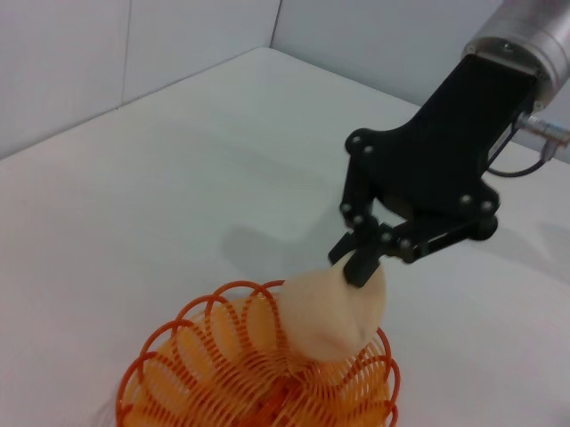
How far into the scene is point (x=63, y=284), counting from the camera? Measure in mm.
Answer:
About 378 millimeters
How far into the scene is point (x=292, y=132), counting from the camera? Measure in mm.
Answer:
About 667 millimeters
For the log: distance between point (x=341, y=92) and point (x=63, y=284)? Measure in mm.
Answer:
About 560 millimeters
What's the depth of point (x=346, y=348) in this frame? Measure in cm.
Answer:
About 29.8 centimeters
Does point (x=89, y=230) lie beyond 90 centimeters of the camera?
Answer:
No
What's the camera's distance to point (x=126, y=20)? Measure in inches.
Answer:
About 21.7 inches
